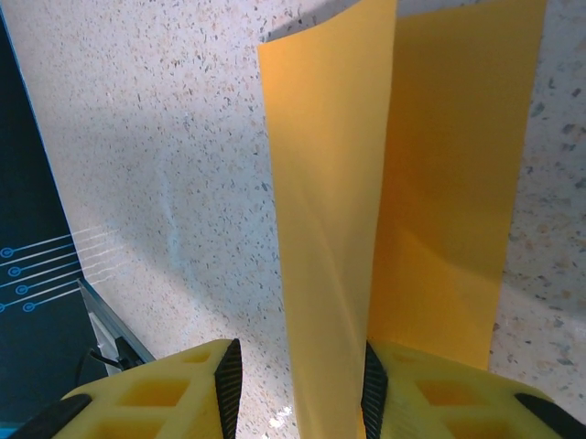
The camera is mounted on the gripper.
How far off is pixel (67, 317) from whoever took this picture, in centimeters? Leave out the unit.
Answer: 69.2
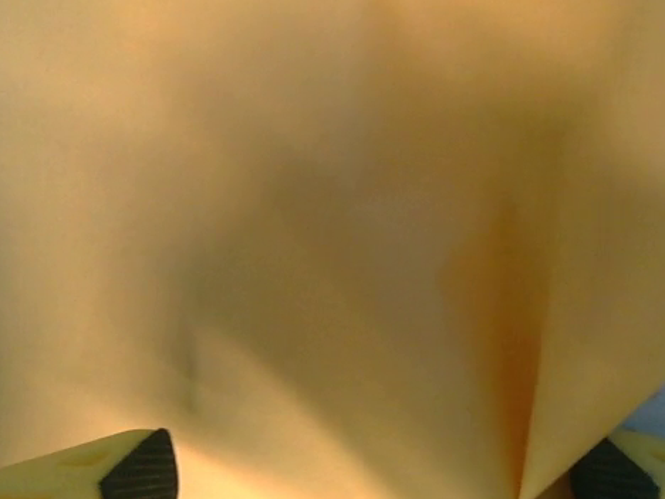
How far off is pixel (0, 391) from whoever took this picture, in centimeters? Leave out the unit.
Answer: 11.9
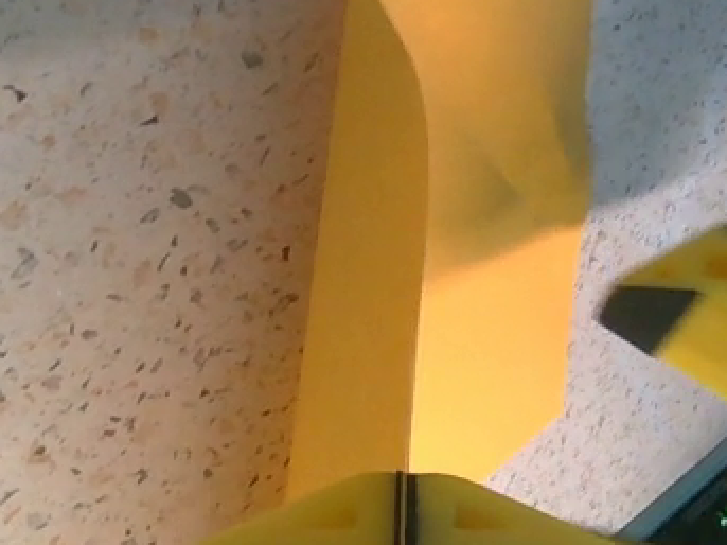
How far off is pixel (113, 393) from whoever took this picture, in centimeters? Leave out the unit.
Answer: 15.3
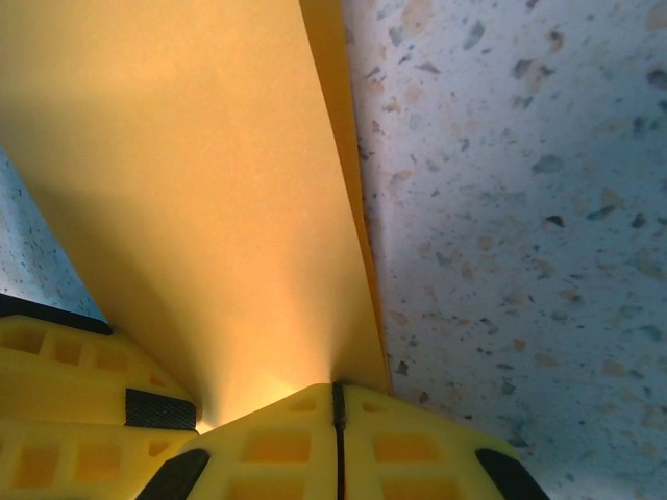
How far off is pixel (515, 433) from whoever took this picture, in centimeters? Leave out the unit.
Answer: 7.4
